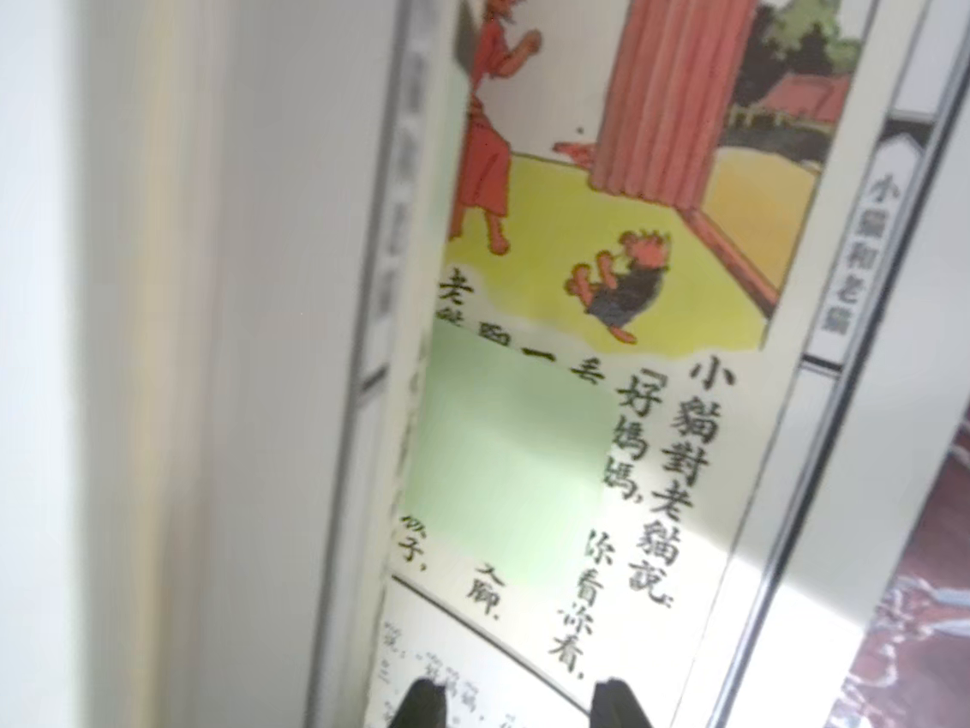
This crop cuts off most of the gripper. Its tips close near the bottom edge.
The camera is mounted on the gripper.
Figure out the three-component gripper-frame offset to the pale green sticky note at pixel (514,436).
1 mm to the left, 13 mm up, 57 mm forward
